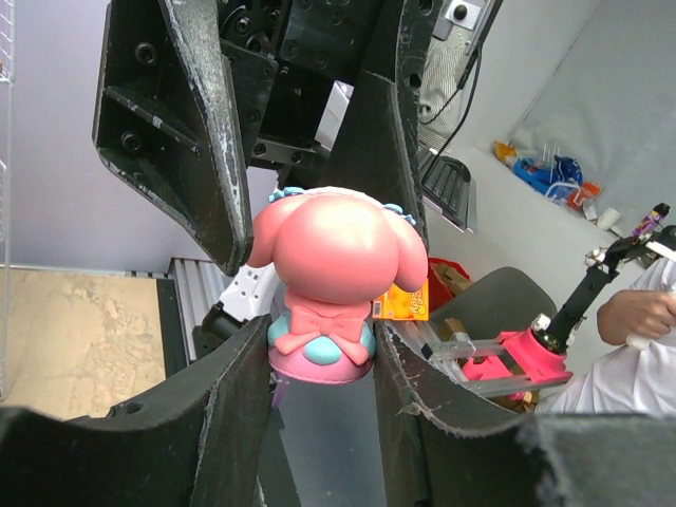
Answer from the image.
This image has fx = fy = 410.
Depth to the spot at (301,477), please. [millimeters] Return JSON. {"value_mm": 581}
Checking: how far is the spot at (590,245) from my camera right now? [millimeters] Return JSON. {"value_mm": 2110}
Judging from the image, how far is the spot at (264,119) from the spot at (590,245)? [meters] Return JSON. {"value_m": 2.322}
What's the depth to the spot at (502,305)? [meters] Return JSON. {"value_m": 1.550}
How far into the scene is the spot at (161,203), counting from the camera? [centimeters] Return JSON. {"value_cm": 13.2}
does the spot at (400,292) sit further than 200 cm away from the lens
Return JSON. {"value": false}
